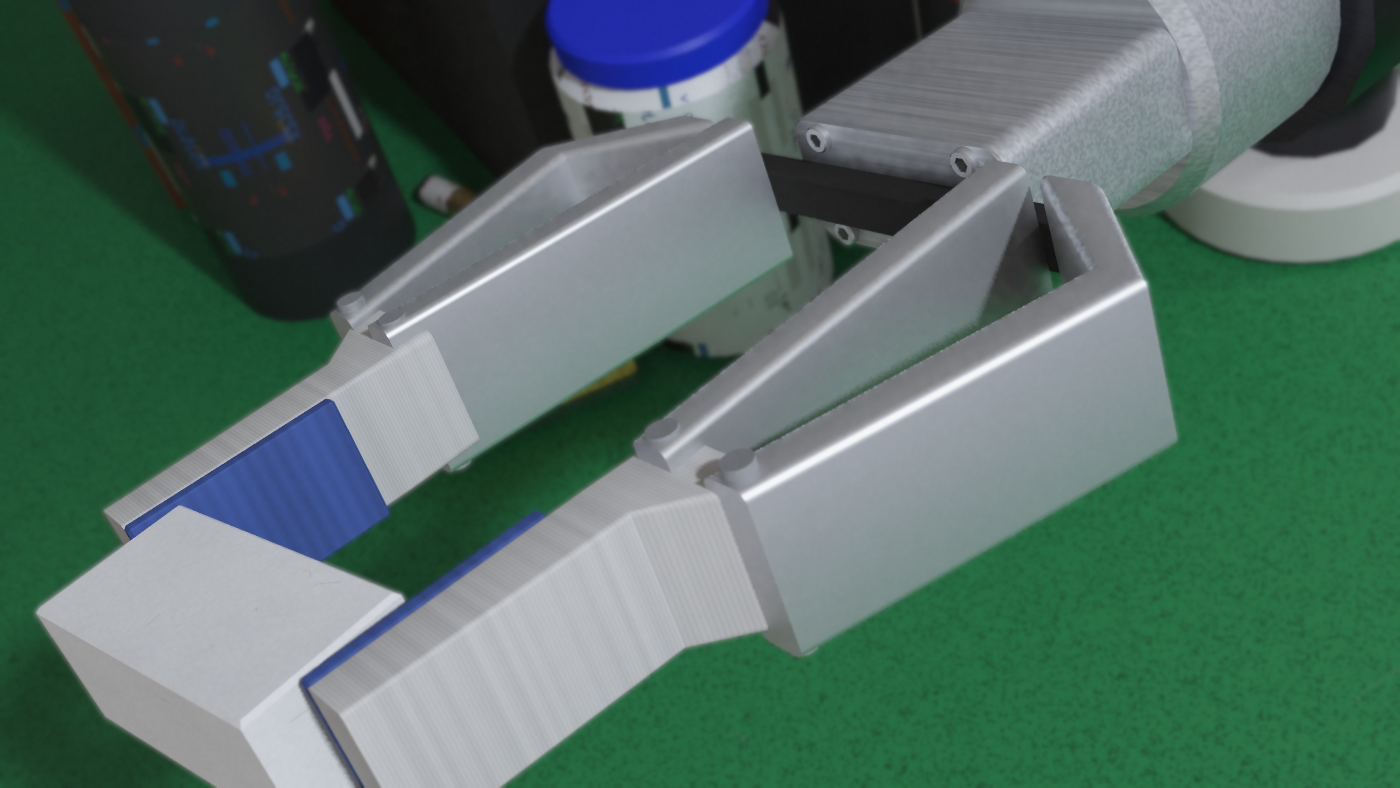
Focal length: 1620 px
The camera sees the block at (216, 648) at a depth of 198 millimetres.
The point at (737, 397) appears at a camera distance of 204 millimetres.
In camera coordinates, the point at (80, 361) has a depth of 743 millimetres.
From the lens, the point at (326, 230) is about 697 millimetres away.
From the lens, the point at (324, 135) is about 675 millimetres away.
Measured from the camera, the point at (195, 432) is 695 millimetres away.
